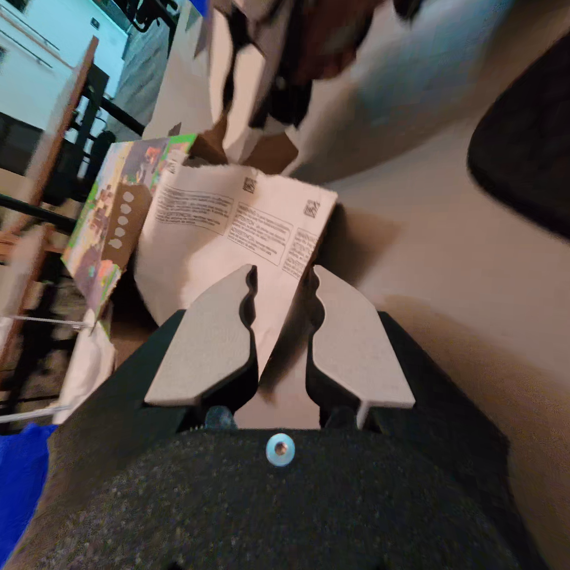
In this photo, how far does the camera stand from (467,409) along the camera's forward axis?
0.06 metres

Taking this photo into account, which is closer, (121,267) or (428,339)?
(428,339)

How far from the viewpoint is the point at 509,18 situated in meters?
0.17

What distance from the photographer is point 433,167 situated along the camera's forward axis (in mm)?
175

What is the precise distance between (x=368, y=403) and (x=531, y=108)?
0.621 ft

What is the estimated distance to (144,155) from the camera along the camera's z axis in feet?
0.86

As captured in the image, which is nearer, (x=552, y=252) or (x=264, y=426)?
(x=552, y=252)

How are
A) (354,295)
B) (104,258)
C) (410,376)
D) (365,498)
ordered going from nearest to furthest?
(365,498)
(410,376)
(354,295)
(104,258)

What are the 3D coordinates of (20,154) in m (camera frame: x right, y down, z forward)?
(-2.043, -1.005, 1.846)

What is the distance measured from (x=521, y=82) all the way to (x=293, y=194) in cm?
14.7

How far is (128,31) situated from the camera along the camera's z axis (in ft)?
15.01

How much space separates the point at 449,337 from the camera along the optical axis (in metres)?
0.15

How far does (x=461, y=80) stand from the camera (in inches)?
7.01

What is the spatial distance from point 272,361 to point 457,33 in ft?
1.00

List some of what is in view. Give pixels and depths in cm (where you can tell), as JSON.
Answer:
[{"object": "tilted green lego box", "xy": [101, 222]}, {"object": "white paper bag", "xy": [222, 234], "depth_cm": 20.2}]

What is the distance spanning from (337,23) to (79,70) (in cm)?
205.5

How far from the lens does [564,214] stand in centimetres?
12.1

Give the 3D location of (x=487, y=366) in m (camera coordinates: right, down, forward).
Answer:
(0.113, 0.046, 0.134)
